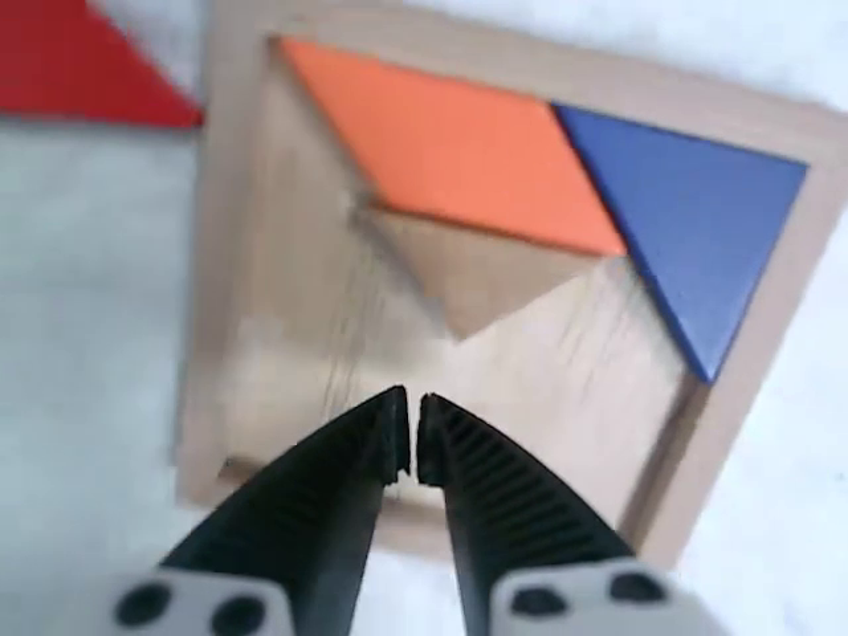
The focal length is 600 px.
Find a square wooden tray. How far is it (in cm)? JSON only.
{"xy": [308, 323], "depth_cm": 14.4}
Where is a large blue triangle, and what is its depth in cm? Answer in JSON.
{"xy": [698, 206], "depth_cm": 12.2}
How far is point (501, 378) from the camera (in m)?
0.15
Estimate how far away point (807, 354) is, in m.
0.14
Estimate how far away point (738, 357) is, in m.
0.13
